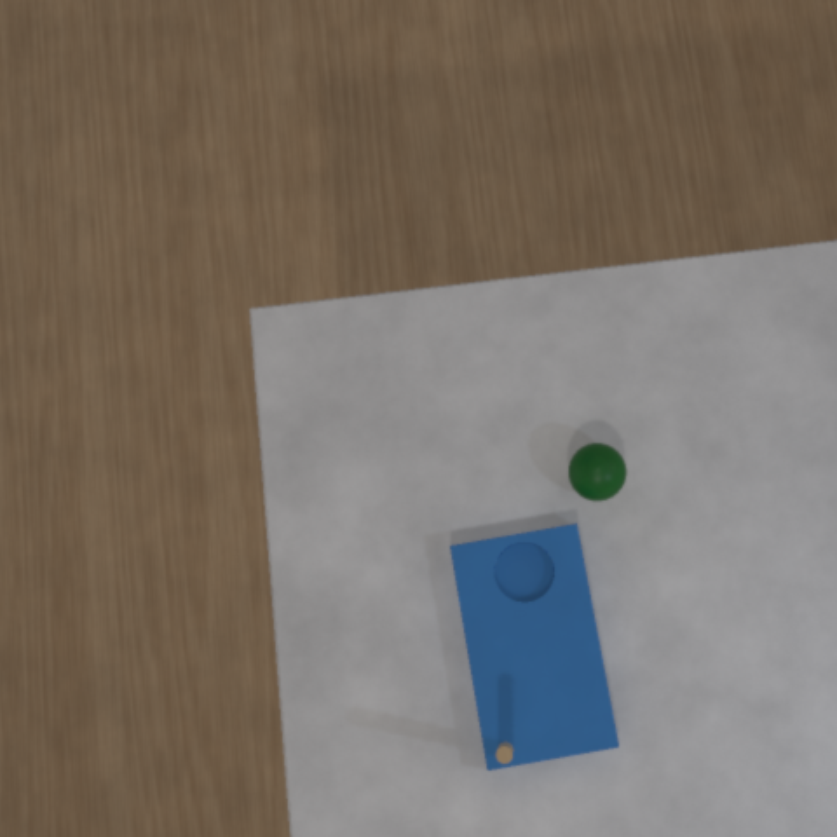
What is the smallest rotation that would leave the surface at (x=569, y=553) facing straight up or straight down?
0°
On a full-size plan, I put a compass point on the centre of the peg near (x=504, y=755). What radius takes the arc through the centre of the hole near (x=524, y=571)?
0.117 m
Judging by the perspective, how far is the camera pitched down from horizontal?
77°
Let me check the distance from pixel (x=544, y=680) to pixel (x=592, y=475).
0.139 m
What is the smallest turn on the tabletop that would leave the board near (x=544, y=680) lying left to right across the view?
81°
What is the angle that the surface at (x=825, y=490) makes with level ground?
0°
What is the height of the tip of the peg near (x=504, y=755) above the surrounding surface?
0.065 m
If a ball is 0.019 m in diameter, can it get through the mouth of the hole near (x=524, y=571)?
Yes
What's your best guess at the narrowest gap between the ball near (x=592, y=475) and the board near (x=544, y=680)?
0.018 m
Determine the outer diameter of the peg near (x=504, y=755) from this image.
0.010 m
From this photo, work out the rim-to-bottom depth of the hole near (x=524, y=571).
0.007 m
